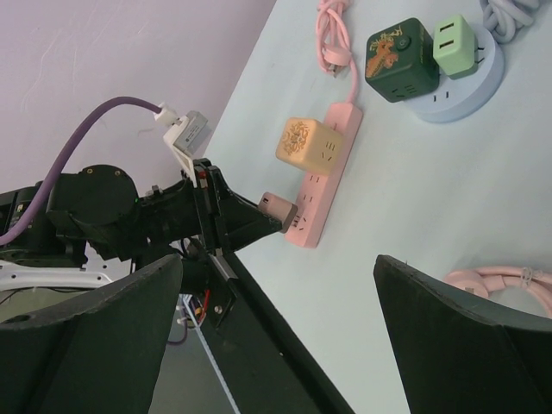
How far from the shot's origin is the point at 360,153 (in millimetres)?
449

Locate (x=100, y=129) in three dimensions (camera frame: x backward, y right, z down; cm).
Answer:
(-71.7, -38.5, -17.1)

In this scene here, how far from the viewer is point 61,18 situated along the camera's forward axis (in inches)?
23.63

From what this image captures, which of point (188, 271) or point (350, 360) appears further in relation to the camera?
point (188, 271)

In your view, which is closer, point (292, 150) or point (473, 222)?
point (473, 222)

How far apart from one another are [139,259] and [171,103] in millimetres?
408

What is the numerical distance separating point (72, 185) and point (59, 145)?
0.508 m

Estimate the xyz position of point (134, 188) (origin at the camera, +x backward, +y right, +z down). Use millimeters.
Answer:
(-295, -128, -19)

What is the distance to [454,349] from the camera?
8.5cm

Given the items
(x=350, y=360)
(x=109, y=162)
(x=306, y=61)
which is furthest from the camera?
(x=109, y=162)

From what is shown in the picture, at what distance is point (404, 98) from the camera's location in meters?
0.375

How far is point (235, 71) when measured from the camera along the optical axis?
2.661 feet

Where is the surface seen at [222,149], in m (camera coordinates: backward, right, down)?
(-0.718, -0.121, -0.128)

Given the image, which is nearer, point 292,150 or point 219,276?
point 292,150

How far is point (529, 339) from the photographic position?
6.0 cm

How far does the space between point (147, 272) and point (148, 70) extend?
714 millimetres

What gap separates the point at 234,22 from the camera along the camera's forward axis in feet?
2.485

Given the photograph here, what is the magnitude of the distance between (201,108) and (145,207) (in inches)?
20.47

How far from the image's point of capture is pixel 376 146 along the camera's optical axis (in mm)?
433

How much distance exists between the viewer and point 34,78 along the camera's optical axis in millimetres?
619

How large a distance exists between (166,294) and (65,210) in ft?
0.660

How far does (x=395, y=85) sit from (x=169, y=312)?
1.063 ft

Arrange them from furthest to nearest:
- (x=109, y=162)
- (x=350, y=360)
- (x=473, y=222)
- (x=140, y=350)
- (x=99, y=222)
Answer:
(x=109, y=162)
(x=350, y=360)
(x=473, y=222)
(x=99, y=222)
(x=140, y=350)
